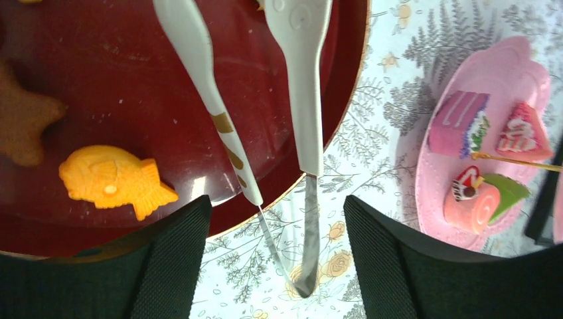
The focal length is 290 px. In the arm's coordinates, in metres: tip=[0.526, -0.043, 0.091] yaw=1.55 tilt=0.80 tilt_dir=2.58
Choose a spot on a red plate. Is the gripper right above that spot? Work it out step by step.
Red plate: pixel (87, 48)
Spot straight below the gripper: (237, 171)
Error right in the image ≈ -0.083 m
Error up in the image ≈ 0.077 m
Image right, in the arm's axes = (cos(yaw), sin(yaw)) = (cos(1.55), sin(1.55)) = (0.021, 1.000)
Image up, in the arm's axes = (-sin(yaw), cos(yaw)) = (-1.000, 0.021)
Move = error right × image right + error up × image up = -0.083 × (0.021, 1.000) + 0.077 × (-1.000, 0.021) = (-0.079, -0.081) m
New position = tip + move = (0.526, -0.043) + (-0.079, -0.081) = (0.447, -0.124) m
Distance to move = √((-0.079)² + (-0.081)²) = 0.113 m
Lined up (within 0.02 m)? 0.113 ≥ 0.02, so no
